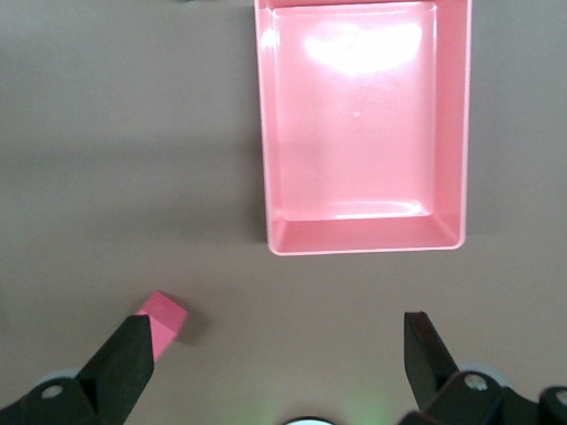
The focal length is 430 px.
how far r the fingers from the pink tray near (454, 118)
The fingertips are 436 mm from the pink tray.
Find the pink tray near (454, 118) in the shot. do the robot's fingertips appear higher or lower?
The robot's fingertips are lower in the shot.
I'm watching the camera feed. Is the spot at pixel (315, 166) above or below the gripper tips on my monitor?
The spot at pixel (315, 166) appears above the gripper tips in the image.
